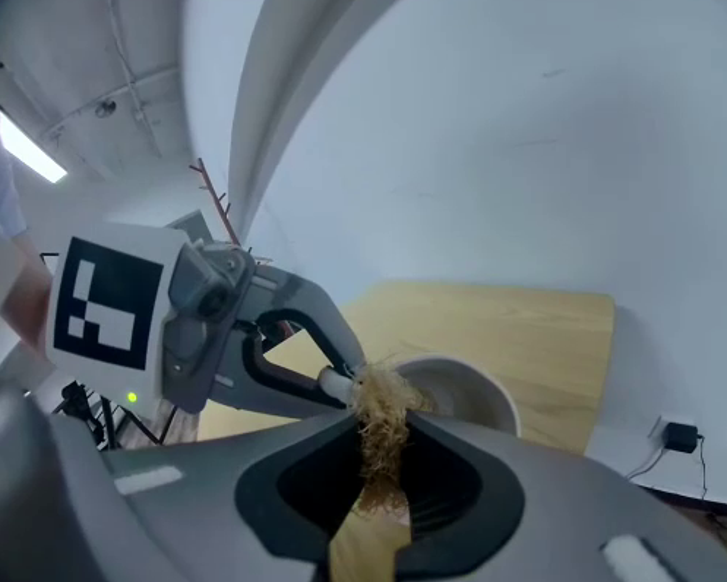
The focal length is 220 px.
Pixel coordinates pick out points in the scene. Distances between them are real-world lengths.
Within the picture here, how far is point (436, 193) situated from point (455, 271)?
6.84 inches

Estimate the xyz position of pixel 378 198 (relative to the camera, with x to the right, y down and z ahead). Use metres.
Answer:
(0.034, -0.237, 0.540)

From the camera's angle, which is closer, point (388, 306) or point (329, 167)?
point (388, 306)

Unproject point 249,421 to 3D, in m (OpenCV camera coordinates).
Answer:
(-0.193, 0.213, 0.315)

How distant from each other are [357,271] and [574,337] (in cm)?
68.2

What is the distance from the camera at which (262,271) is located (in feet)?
0.43

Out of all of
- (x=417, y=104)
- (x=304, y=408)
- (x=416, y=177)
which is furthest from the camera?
(x=416, y=177)

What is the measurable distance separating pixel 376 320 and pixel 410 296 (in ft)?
0.35

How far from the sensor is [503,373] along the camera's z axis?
0.713 feet

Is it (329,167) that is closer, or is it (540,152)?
(540,152)

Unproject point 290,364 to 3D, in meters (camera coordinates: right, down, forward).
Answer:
(-0.156, 0.154, 0.443)

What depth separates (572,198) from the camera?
0.730 feet

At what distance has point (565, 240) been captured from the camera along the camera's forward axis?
25.8 cm

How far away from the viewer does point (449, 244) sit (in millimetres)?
445

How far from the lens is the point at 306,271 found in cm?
128.3

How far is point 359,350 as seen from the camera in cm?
14.9

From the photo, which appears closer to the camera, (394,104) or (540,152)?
(540,152)

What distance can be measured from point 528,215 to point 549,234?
45 millimetres

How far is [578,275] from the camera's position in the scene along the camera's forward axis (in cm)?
26.0

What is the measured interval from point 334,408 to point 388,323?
30.4 centimetres

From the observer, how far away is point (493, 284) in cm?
39.7

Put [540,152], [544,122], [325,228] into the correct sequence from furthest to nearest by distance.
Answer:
[325,228]
[540,152]
[544,122]

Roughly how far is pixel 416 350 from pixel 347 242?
52.7cm
